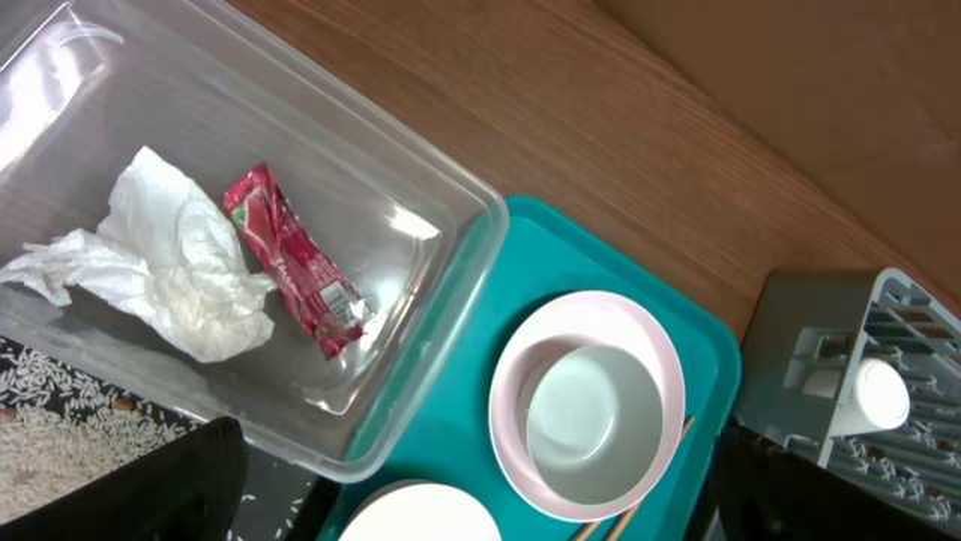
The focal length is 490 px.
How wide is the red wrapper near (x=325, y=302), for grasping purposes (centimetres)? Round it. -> Approximately 3 cm
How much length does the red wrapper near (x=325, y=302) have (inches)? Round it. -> Approximately 5 in
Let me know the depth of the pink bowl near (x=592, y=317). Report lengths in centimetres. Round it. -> Approximately 42 cm
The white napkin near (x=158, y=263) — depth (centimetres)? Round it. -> Approximately 28 cm
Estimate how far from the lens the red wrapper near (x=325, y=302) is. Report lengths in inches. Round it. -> Approximately 13 in
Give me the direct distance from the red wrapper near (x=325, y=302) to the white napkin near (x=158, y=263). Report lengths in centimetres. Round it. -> Approximately 10 cm
